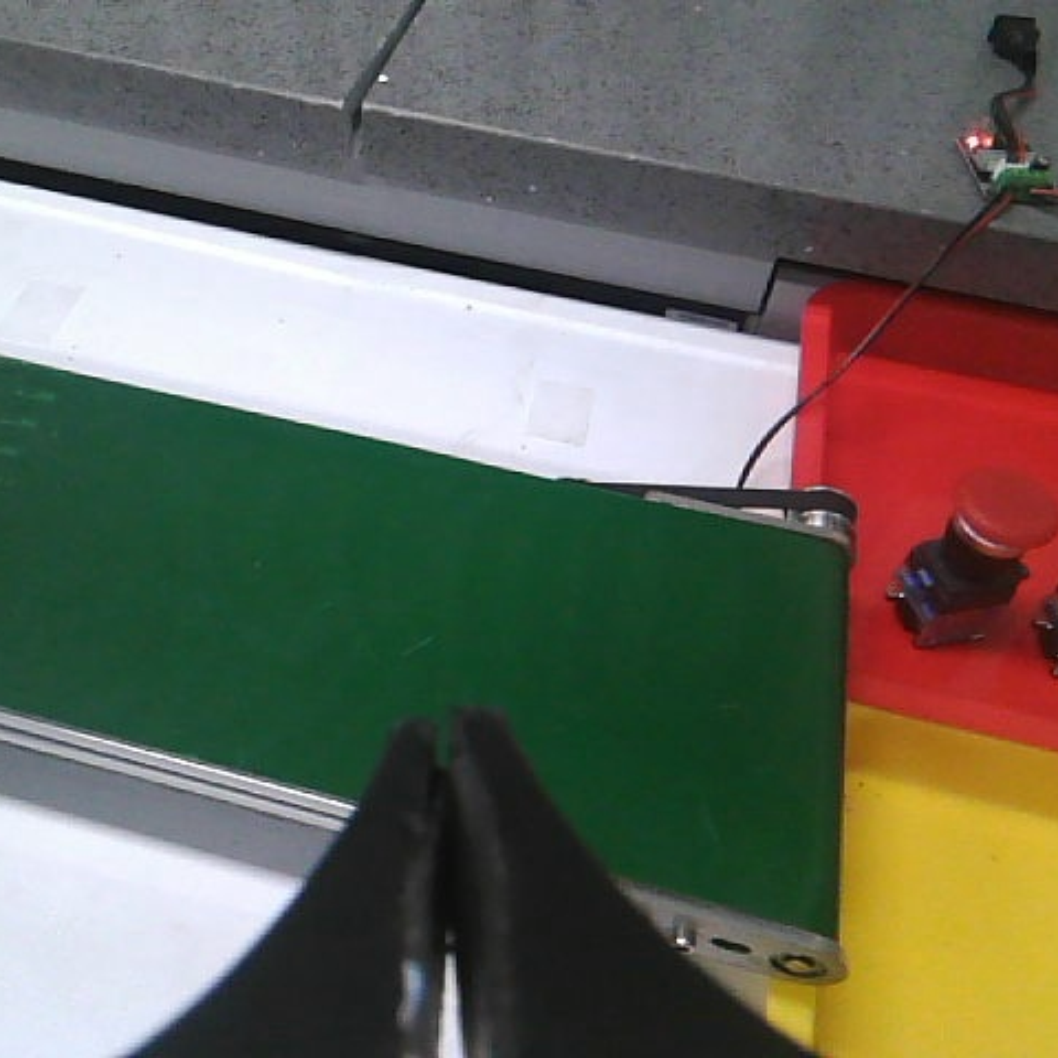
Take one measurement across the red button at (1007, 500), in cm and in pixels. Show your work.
Physical size ≈ 3.4 cm
Opposite edges: (1007, 470), (1007, 556)
Size in pixels = 556 - 470 = 86 px
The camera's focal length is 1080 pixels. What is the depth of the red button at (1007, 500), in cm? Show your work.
Distance from the camera = focal length * physical size / size in pixels = 1080 * 3.4 / 86 = 42.7 cm
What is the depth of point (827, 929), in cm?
31.0
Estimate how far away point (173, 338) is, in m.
0.55
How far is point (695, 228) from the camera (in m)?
0.53
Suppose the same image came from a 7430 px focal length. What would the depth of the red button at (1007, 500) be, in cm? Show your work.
Distance from the camera = focal length * physical size / size in pixels = 7430 * 3.4 / 86 = 293.7 cm
